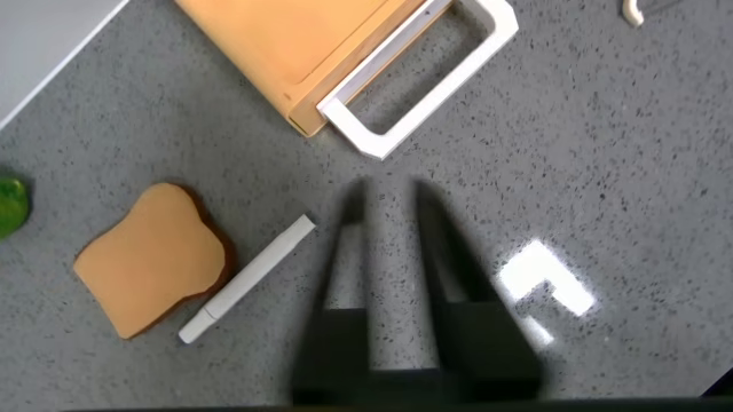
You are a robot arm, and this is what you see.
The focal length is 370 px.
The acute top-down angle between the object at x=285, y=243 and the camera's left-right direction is 43°.
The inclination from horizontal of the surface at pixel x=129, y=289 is 1°.
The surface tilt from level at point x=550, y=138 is 0°.
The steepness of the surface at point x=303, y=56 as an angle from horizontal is 1°.
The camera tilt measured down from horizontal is 87°.
